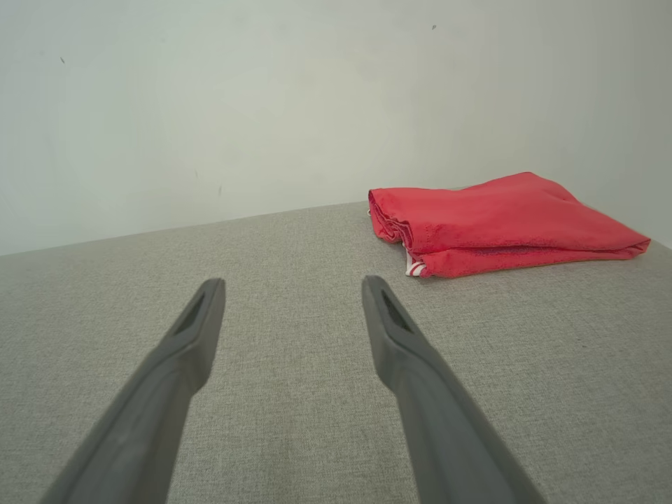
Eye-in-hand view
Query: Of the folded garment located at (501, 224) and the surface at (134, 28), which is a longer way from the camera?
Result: The surface at (134, 28)
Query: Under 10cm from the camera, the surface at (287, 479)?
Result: Nope
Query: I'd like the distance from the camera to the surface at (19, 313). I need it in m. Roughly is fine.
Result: Approx. 0.30m
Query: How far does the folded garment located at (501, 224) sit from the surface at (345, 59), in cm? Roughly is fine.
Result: Approx. 39cm
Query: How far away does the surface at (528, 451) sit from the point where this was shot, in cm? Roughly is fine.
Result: Approx. 17cm
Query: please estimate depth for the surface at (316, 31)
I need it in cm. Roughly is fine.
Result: Approx. 53cm
